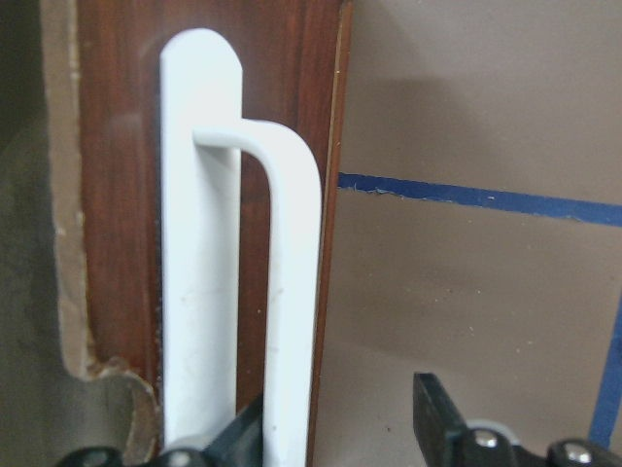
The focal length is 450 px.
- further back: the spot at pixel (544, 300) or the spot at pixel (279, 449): The spot at pixel (544, 300)
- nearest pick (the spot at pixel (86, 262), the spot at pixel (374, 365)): The spot at pixel (86, 262)
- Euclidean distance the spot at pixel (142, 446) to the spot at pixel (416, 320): 172 mm
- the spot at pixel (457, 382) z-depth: 257 mm
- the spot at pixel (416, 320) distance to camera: 265 mm
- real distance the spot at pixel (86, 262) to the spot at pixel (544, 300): 211 mm
